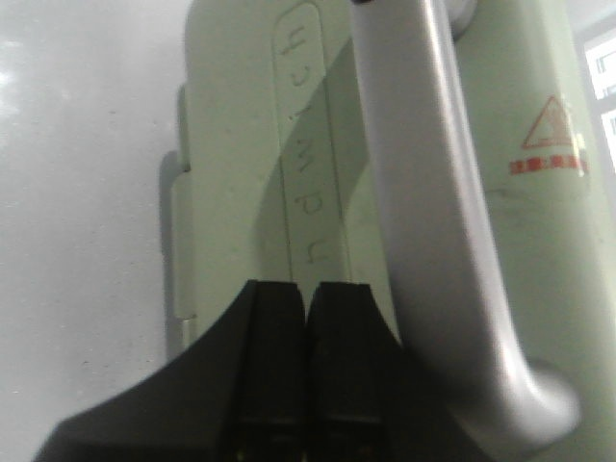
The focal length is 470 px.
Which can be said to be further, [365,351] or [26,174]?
[26,174]

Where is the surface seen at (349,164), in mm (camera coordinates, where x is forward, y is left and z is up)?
(154, -13, 15)

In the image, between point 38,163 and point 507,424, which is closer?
point 507,424

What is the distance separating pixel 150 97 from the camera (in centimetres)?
32.6

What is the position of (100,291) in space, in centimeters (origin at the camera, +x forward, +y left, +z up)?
(28.4, 12.4, -4.8)

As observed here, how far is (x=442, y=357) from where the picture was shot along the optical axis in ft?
0.307

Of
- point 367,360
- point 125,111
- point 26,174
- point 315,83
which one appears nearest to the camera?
point 367,360

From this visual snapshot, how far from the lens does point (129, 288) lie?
0.293 metres

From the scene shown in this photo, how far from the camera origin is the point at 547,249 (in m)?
0.118

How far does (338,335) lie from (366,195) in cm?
6.6

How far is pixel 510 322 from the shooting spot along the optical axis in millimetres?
92

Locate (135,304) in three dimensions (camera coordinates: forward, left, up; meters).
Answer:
(0.292, 0.106, -0.057)

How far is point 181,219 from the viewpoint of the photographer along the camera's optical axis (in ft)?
0.913

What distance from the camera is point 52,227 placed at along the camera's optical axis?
27.8 cm

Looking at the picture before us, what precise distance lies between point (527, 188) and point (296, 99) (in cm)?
8.6

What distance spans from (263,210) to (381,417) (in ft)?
0.394

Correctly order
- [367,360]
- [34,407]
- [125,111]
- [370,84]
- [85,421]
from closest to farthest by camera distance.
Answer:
[85,421] → [367,360] → [370,84] → [34,407] → [125,111]

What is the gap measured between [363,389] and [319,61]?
122 millimetres

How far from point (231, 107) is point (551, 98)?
0.408 feet

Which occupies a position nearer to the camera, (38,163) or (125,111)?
(38,163)

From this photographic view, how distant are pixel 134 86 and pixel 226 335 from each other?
0.911ft

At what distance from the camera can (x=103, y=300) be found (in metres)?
0.284

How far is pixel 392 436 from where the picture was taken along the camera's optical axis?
0.215 ft
